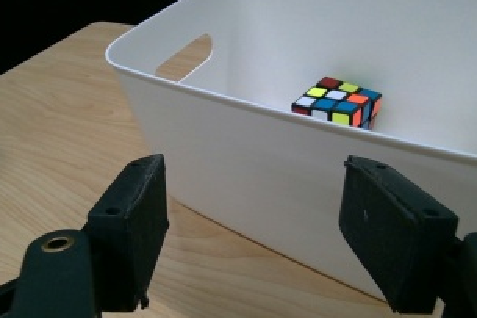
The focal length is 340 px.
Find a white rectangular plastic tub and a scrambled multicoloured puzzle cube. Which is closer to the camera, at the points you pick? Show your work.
White rectangular plastic tub: at (446, 44), depth ≈ 25.4 cm
Scrambled multicoloured puzzle cube: at (335, 102), depth ≈ 28.8 cm
Compare the depths: 25.4 < 28.8
Answer: white rectangular plastic tub
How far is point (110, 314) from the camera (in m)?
0.26
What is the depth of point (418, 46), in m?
0.27
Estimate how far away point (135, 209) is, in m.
0.07
